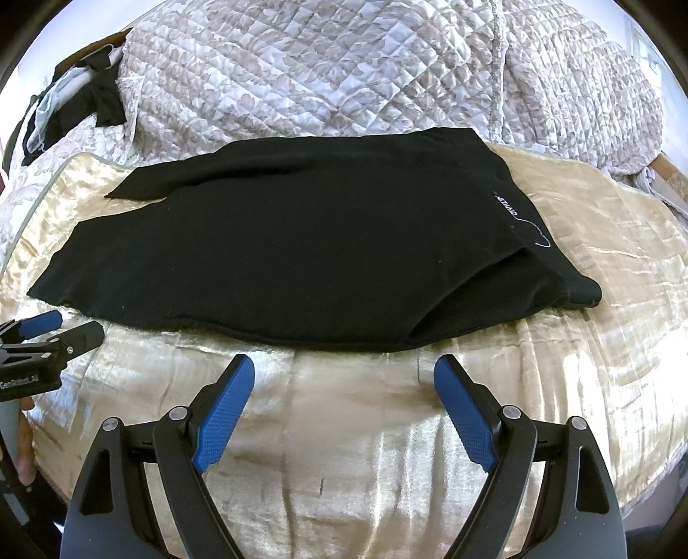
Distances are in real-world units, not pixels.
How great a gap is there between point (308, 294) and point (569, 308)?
0.164 metres

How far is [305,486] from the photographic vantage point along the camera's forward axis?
0.084 meters

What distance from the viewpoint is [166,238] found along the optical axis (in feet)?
0.609

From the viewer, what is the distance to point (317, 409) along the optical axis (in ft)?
0.352

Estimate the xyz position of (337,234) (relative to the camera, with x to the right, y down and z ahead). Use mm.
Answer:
(-3, -35, 172)

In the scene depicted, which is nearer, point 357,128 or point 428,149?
point 428,149

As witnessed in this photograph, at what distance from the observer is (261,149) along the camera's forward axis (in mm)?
284

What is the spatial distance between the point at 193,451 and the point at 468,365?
0.387 ft

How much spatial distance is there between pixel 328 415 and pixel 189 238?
0.553 ft

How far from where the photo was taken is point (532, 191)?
0.748ft

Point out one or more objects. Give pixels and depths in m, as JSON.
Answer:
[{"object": "pants", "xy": [301, 241], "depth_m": 0.170}, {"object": "white label", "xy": [510, 208], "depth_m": 0.184}]

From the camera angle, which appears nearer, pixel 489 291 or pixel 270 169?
pixel 489 291

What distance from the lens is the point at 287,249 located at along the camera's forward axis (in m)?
0.166

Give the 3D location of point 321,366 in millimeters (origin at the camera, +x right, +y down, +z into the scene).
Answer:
(-10, 37, 121)

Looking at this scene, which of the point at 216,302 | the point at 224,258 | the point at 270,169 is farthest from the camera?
the point at 270,169

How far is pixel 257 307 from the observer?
13.5 centimetres

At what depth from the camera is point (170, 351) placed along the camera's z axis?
0.127 m

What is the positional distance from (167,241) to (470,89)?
52.7cm
